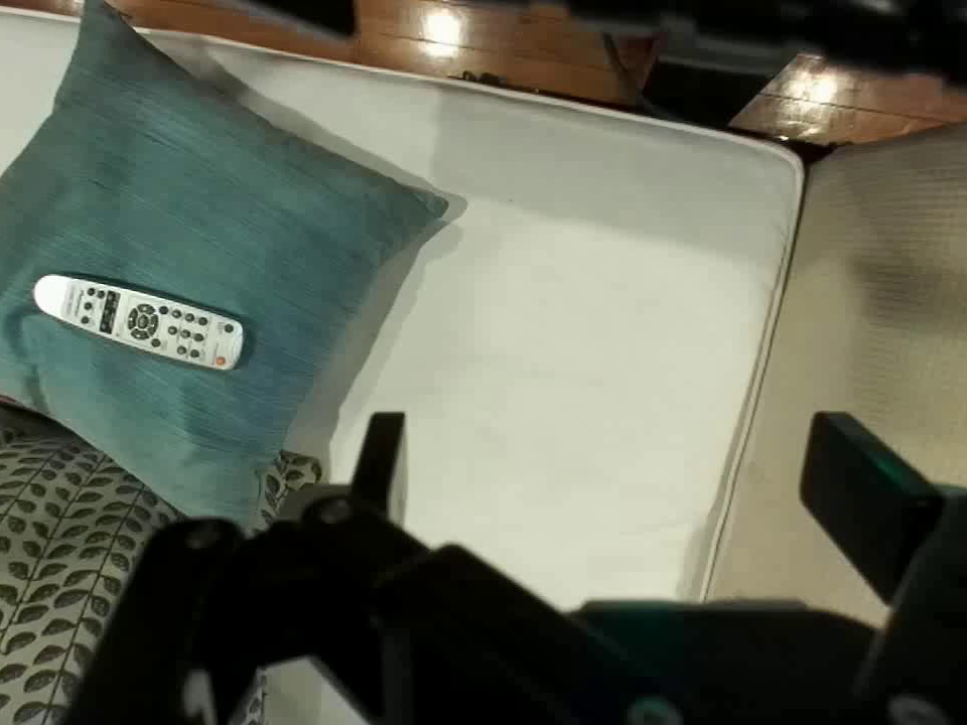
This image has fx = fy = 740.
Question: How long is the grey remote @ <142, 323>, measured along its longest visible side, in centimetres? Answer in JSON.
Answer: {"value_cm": 17.0}

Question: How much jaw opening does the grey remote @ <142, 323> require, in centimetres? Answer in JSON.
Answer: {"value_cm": 4.5}

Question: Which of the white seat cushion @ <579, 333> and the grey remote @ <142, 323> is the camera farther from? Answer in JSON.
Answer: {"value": "white seat cushion"}

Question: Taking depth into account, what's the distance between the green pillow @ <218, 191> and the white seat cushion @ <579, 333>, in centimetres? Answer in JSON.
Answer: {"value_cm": 35.1}

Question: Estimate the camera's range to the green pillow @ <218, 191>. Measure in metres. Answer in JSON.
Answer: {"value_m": 0.616}

